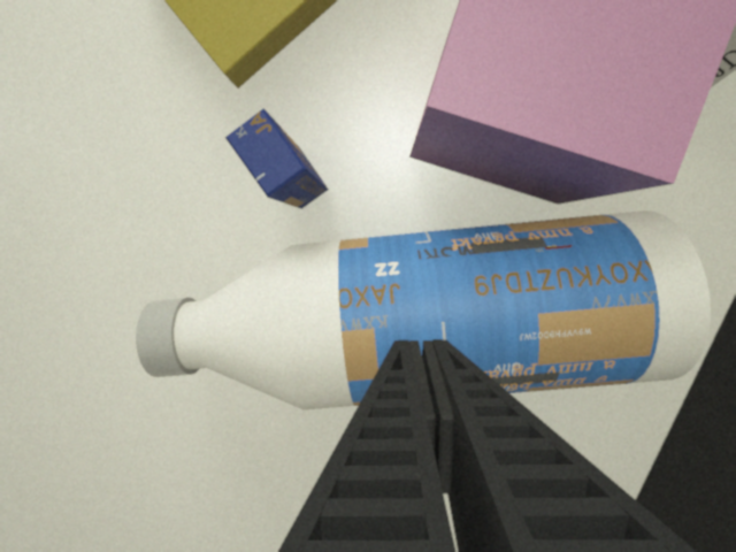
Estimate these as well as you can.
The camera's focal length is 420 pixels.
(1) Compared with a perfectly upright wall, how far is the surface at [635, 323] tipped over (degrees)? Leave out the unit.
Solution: 85
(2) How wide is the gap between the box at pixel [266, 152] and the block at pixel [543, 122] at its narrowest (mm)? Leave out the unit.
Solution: 38
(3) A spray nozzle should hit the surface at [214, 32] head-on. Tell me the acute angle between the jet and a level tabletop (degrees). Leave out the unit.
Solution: 90
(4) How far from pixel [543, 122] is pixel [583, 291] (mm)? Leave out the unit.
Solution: 52
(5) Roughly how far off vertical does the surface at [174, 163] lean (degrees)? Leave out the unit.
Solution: 90
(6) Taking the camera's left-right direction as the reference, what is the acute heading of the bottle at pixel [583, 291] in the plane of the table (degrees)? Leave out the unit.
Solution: 6
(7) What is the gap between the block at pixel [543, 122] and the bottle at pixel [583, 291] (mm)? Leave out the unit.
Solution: 6
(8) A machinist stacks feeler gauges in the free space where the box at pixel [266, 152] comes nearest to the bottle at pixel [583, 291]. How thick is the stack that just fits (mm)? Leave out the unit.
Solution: 15
